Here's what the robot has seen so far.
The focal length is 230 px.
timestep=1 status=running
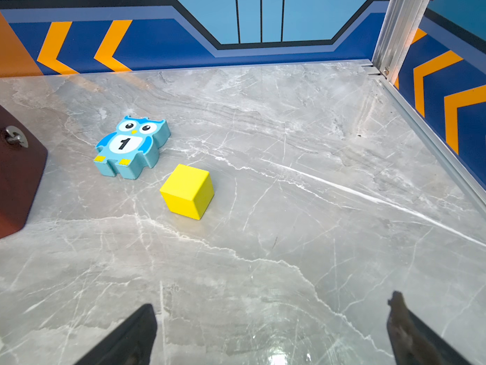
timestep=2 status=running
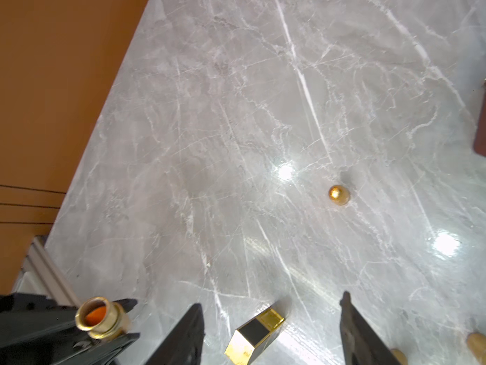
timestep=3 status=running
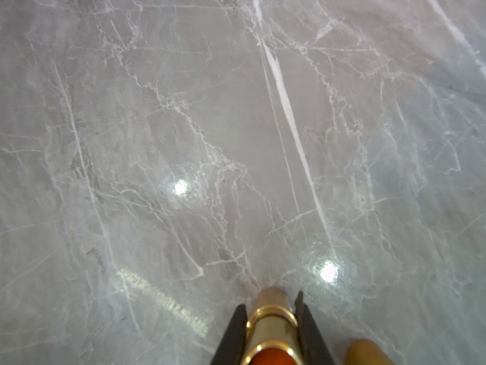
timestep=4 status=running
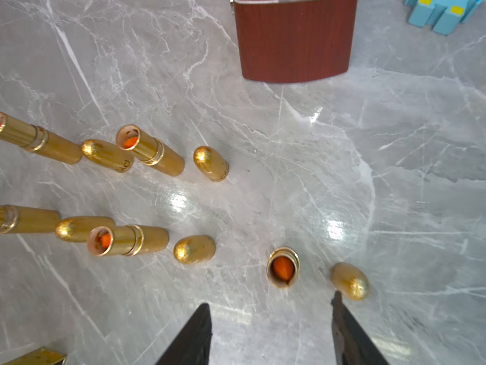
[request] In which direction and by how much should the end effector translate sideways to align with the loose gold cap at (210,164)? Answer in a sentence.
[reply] The lateral shift required before the jaws line up with the loose gold cap at (210,164) is 4.5 cm to the left.
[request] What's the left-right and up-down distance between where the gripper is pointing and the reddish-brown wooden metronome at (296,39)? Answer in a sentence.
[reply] Getting the TCP in line with the reddish-brown wooden metronome at (296,39) takes 1.6 cm to the right and 9.9 cm up.
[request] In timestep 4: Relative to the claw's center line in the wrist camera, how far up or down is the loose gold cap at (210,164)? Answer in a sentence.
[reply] For the arm to point straight at the loose gold cap at (210,164), its up/down shift in the gripper's own frame is 2.4 cm up.
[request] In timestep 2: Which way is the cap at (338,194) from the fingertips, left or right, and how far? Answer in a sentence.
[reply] To be in line with the cap at (338,194), the fingertips should slide 6.3 cm to the right.
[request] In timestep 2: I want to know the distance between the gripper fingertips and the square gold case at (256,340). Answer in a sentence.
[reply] The distance from the fingertips to the square gold case at (256,340) is 14.1 cm.
